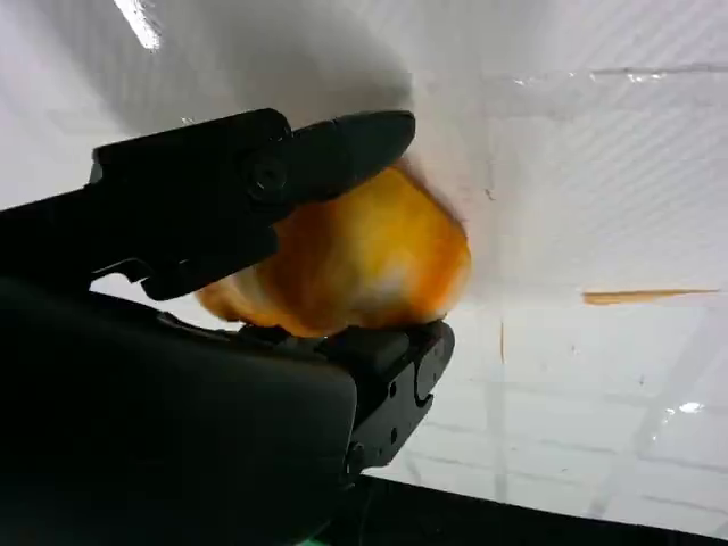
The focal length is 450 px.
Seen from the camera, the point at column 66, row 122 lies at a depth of 18.3 centimetres.
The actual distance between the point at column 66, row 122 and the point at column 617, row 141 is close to 20.5 centimetres.
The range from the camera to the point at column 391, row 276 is 12.5 centimetres.
